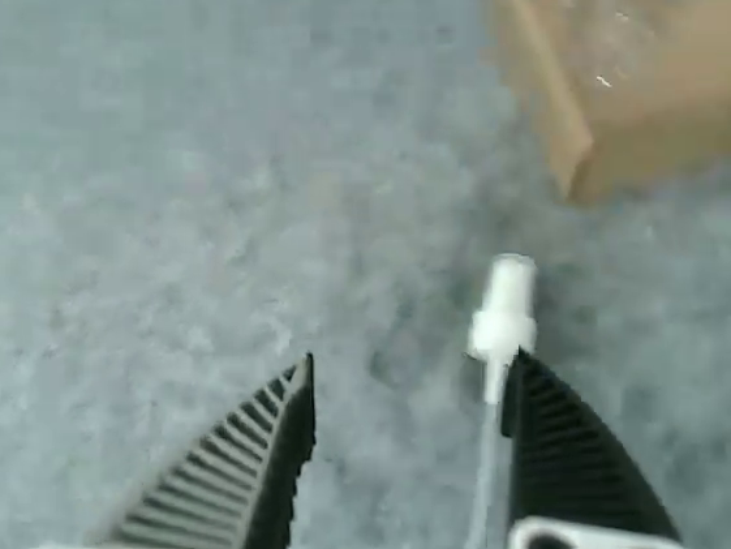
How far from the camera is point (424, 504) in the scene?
0.22 meters

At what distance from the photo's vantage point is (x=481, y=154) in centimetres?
25.7

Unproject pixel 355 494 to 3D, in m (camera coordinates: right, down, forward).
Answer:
(-0.004, 0.085, 0.225)

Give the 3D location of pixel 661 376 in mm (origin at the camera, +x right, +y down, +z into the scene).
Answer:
(107, 37, 213)

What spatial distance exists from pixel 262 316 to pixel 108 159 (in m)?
0.16

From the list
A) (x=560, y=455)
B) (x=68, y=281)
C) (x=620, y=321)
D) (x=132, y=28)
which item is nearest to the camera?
(x=560, y=455)

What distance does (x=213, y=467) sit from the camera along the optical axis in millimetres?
93

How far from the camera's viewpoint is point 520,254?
0.781 feet

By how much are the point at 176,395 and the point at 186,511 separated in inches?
7.11

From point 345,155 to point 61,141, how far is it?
187mm

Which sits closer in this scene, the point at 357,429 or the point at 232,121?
the point at 357,429

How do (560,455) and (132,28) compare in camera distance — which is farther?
(132,28)

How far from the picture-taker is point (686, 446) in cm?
20.5

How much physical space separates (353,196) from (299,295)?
0.05 meters

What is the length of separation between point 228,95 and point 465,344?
8.08 inches

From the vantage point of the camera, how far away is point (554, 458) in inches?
3.68

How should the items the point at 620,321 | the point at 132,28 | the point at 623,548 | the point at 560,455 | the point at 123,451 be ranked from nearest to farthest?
the point at 623,548 → the point at 560,455 → the point at 620,321 → the point at 123,451 → the point at 132,28

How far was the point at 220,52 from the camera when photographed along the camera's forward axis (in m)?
0.36

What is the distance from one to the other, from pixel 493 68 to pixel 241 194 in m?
0.14

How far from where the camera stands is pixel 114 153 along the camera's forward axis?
0.34 m

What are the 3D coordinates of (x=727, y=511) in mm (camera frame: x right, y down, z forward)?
(122, 80, 196)

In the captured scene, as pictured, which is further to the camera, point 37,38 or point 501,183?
point 37,38

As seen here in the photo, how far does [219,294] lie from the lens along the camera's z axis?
265mm
